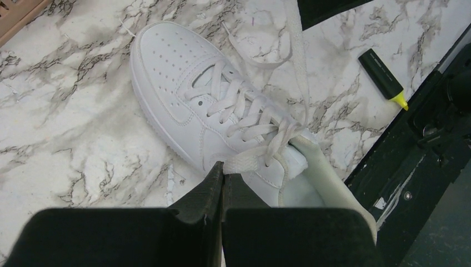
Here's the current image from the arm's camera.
**Suppose the robot picks up the highlighter near (382, 78), then the shoe near (184, 78). Which way does its hand move between the picks, left or right?
[A] right
[B] left**
B

**Nudging the highlighter near (382, 78) so it sits nearer the image's vertical centre line means moving it which way, right or left?
[A] right
[B] left**
B

